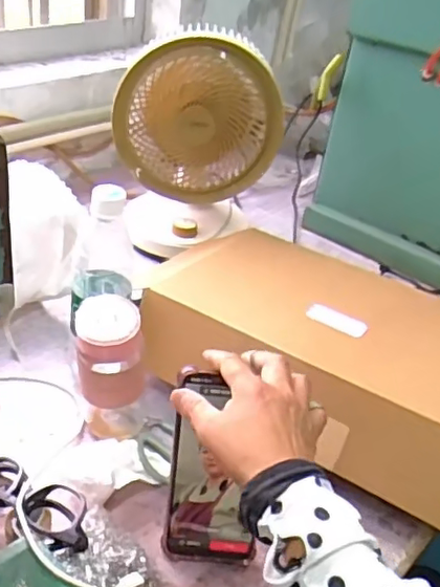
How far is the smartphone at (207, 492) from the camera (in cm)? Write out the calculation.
Edges: (217, 373), (204, 559)
Real size parallel to the image plane ~ 15.4 cm
Apparent size = sqrt((217 - 204)**2 + (559 - 373)**2) = 186 px
Focal length ~ 620 px
Depth = focal length * real size / apparent size = 620 * 15.4 / 186 = 51.3 cm
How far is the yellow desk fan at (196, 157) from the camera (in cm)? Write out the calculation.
Edges: (198, 27), (196, 244)
Real size parallel to the image plane ~ 30.3 cm
Apparent size = sqrt((198 - 196)**2 + (244 - 27)**2) = 217 px
Depth = focal length * real size / apparent size = 620 * 30.3 / 217 = 86.6 cm
